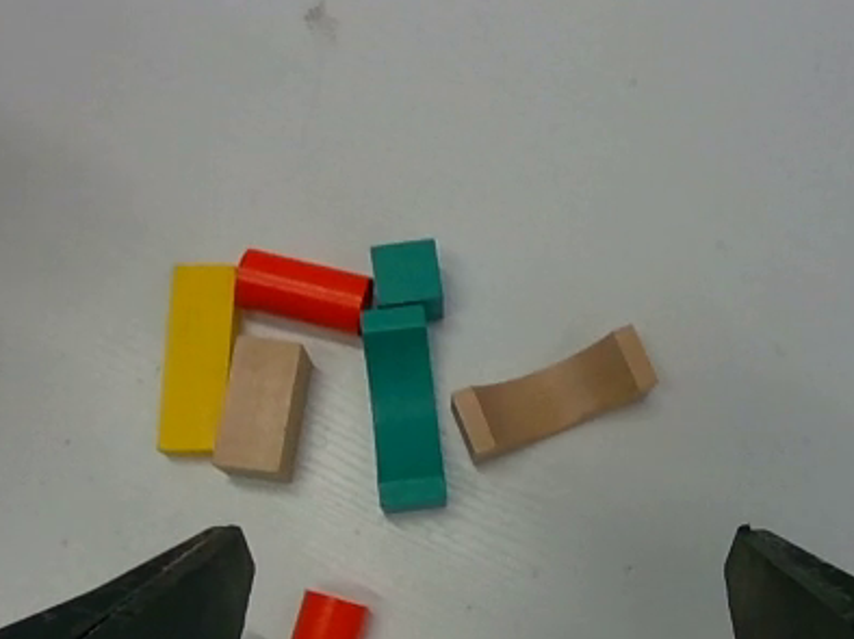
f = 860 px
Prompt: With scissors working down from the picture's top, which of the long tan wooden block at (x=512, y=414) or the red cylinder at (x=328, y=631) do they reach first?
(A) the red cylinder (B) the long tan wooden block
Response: (B) the long tan wooden block

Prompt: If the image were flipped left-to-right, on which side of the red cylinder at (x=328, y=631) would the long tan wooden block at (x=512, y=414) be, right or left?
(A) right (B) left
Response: (B) left

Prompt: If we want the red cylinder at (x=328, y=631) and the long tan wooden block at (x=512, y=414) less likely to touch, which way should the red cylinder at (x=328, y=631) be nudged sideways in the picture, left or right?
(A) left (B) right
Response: (A) left

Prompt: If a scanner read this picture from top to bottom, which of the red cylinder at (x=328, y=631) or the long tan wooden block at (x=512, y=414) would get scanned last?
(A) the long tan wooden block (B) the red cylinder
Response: (B) the red cylinder

